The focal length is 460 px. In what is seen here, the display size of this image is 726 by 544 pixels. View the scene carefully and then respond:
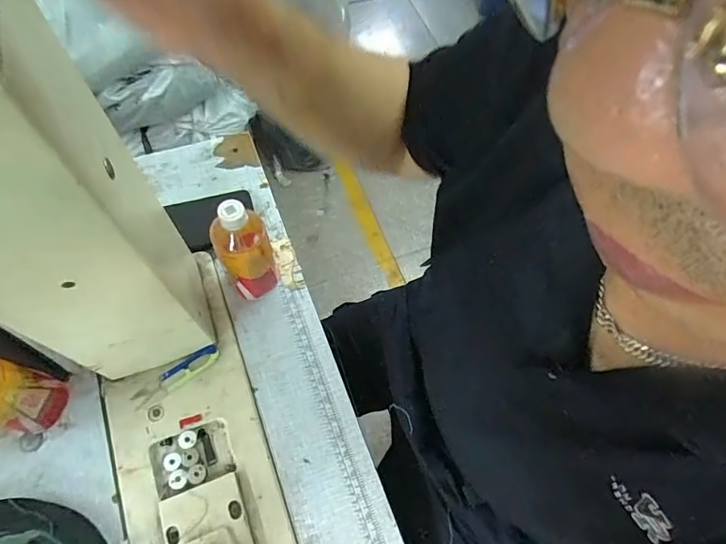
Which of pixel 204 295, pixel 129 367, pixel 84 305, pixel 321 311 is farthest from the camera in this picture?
pixel 321 311

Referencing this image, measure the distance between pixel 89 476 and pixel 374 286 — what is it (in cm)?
104.7

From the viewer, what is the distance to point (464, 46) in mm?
370

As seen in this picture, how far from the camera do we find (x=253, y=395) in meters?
0.60

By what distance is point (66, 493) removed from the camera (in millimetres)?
542

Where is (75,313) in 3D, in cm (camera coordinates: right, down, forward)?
(-26.8, 3.9, 42.9)

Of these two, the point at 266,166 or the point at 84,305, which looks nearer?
the point at 84,305

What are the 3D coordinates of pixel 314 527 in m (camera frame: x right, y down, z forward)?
(-0.057, 0.302, 0.544)

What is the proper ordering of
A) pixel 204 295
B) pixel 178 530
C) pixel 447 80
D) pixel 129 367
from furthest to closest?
pixel 204 295, pixel 129 367, pixel 178 530, pixel 447 80

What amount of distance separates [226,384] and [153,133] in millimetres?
863

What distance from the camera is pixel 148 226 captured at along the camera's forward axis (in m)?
0.61

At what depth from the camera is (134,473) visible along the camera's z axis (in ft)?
1.83

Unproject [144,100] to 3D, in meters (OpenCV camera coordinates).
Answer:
(-0.509, -0.400, 1.073)

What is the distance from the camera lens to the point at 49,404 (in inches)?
21.27

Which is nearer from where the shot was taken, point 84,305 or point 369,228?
point 84,305

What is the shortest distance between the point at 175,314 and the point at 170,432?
17.5 cm

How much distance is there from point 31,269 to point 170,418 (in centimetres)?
29.9

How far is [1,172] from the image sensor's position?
0.27 meters

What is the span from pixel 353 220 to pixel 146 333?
1.10 metres

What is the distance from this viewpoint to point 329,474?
571mm

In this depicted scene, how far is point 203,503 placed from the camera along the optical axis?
1.747ft

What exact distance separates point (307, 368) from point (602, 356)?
17.35 inches
